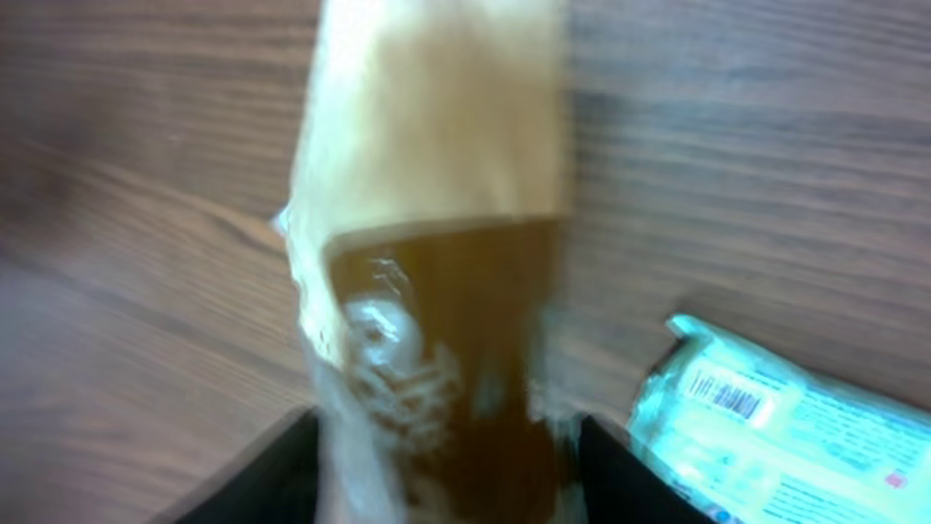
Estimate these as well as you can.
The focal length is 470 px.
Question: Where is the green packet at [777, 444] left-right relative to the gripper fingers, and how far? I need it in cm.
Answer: right by 11.4 cm

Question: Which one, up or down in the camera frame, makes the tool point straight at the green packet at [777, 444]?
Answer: down

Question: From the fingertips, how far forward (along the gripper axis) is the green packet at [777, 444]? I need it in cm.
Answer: approximately 5.5 cm

